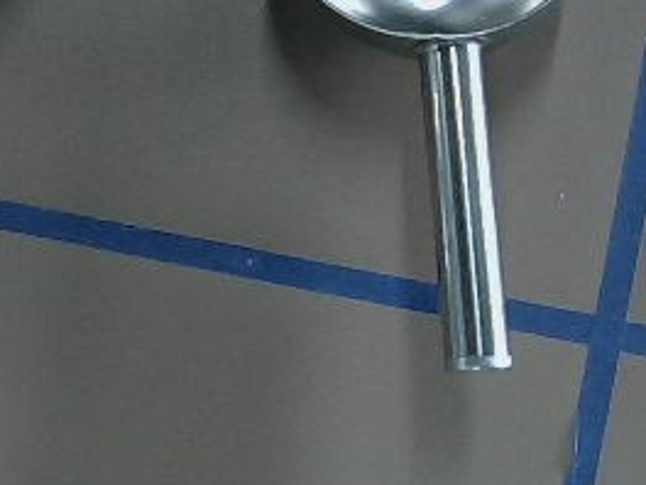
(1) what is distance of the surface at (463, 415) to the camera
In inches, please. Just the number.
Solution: 14.6
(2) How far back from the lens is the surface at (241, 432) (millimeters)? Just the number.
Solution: 373
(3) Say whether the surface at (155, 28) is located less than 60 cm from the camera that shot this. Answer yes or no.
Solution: Yes
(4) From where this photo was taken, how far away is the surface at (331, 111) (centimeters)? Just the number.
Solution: 37.3
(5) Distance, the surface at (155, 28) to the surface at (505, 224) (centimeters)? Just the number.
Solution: 13.3
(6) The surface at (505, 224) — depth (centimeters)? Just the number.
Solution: 37.1
